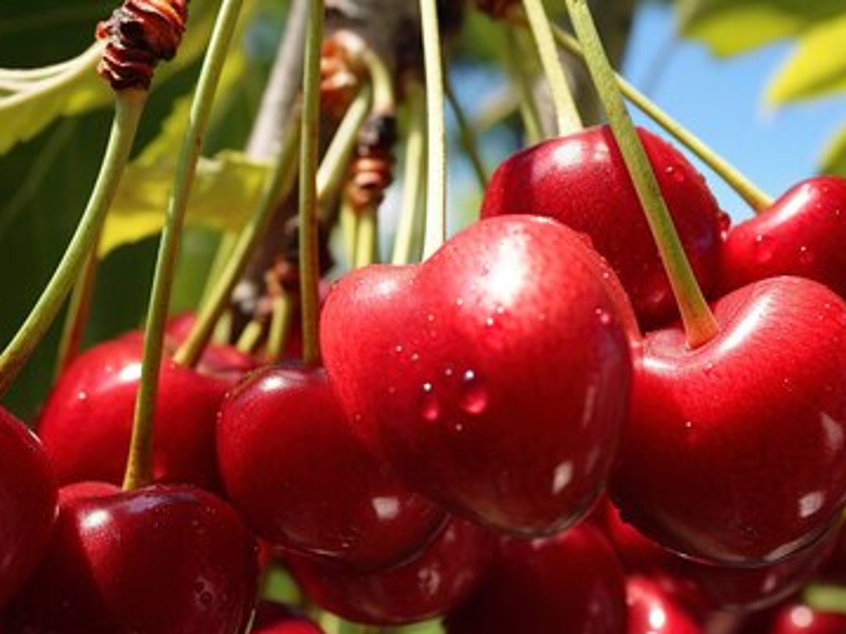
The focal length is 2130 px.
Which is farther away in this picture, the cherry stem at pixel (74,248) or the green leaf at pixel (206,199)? the green leaf
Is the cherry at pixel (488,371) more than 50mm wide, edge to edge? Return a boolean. false
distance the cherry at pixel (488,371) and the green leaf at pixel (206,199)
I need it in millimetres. 74mm
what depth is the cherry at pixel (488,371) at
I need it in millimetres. 156mm
